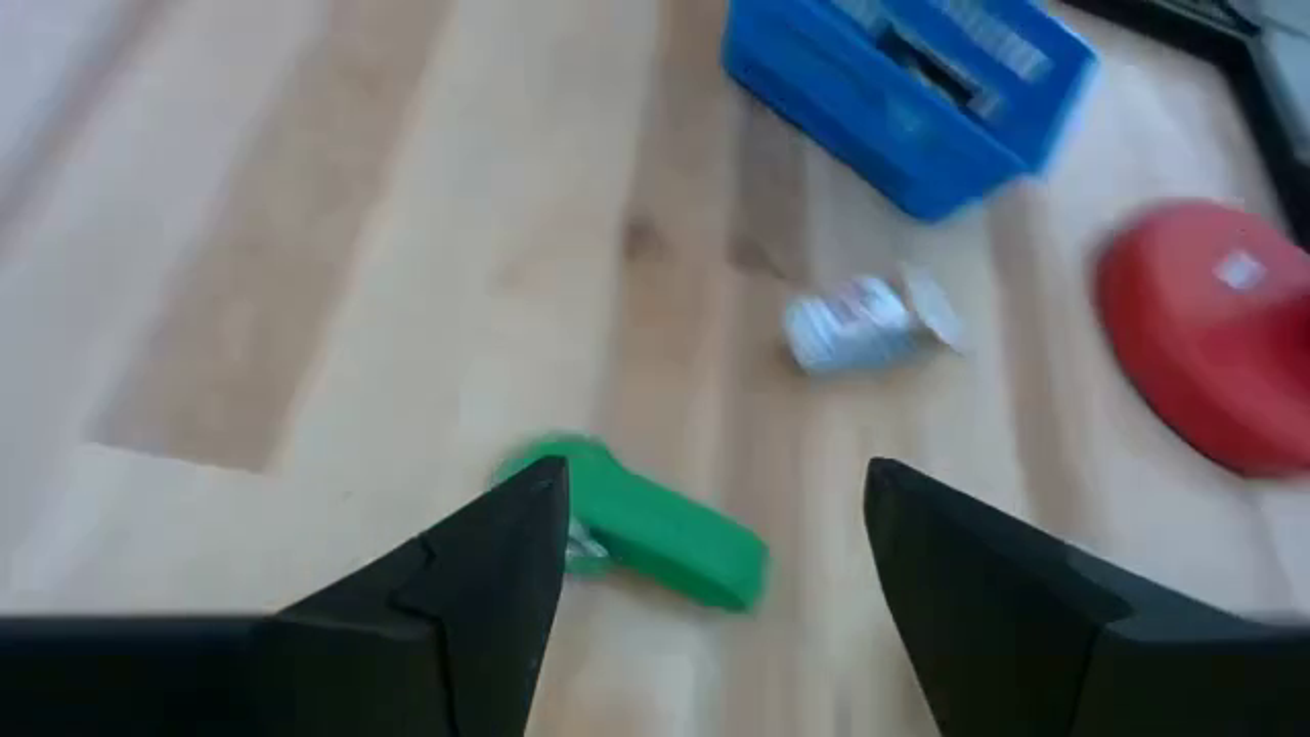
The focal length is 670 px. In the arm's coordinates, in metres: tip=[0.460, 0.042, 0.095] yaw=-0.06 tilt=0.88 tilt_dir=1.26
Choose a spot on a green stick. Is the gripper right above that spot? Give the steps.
Green stick: pixel (645, 535)
Going straight down, the gripper lands at: (589, 590)
Gap right in the image ≈ 0.008 m
Gap up in the image ≈ 0.010 m
Image right, in the arm's axes = (cos(yaw), sin(yaw)) = (cos(-0.06), sin(-0.06)) = (0.998, -0.060)
Image up, in the arm's axes = (-sin(yaw), cos(yaw)) = (0.060, 0.998)
Move = gap right * image right + gap up * image up = 0.008 * (0.998, -0.060) + 0.010 * (0.060, 0.998) = (0.009, 0.010) m
Target = tip + move = (0.460, 0.042) + (0.009, 0.010) = (0.469, 0.052) m
Length of the move = sqrt(0.009^2 + 0.010^2) = 0.013 m
Lined up (within 0.02 m)? 0.013 < 0.02, so yes
